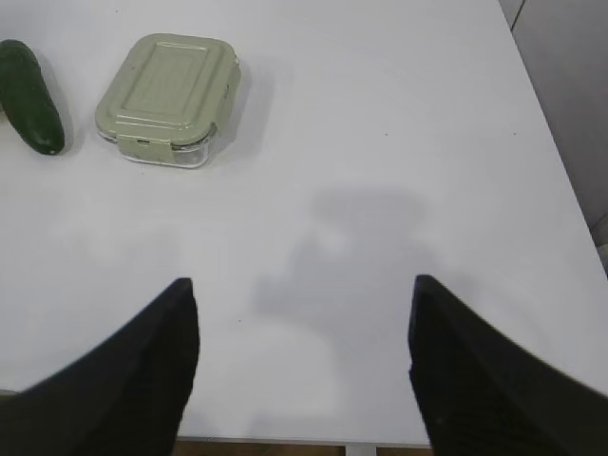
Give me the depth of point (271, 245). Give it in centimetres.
39.3 centimeters
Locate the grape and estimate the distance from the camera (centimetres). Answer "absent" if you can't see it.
absent
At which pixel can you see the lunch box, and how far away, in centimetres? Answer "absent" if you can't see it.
(169, 97), 40.6 centimeters
